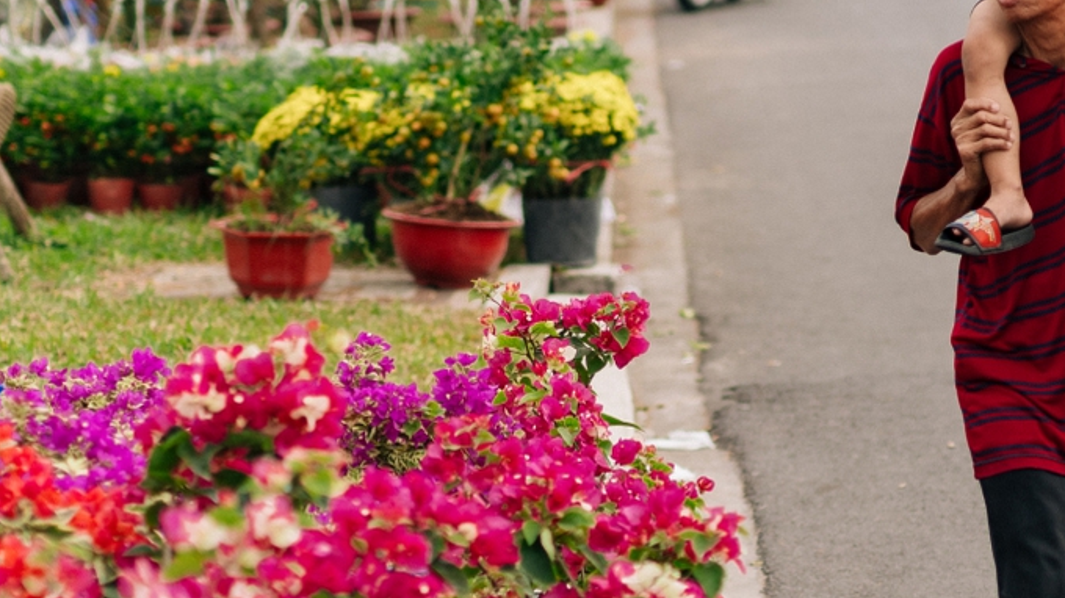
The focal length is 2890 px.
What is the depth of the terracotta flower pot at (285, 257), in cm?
933.6
